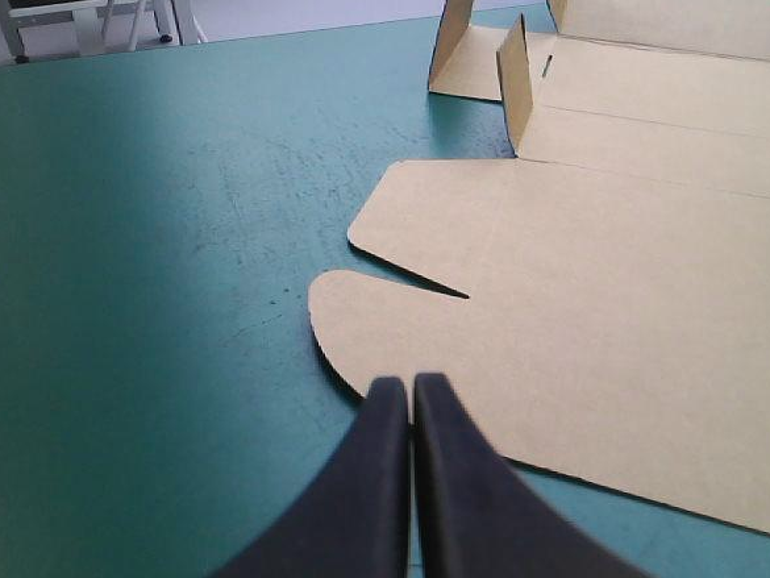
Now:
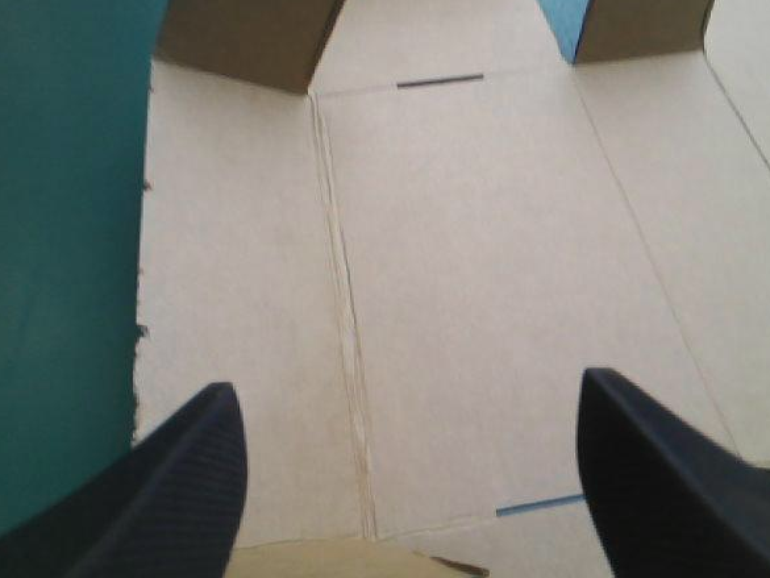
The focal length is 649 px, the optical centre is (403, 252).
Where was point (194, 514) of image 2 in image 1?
on the gripper
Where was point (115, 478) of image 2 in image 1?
on the gripper
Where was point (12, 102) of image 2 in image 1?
out of view
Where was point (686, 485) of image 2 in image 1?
on the gripper
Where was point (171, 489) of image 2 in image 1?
on the gripper
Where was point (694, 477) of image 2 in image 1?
on the gripper
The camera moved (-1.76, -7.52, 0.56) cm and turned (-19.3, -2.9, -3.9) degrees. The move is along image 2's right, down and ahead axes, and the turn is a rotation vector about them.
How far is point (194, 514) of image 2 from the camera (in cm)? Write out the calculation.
Match in image 1: it moves with the camera, so can't triangulate
Estimated depth ≈ 9.5 cm
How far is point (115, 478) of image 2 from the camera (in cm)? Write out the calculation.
Match in image 1: it moves with the camera, so can't triangulate
Estimated depth ≈ 8.5 cm
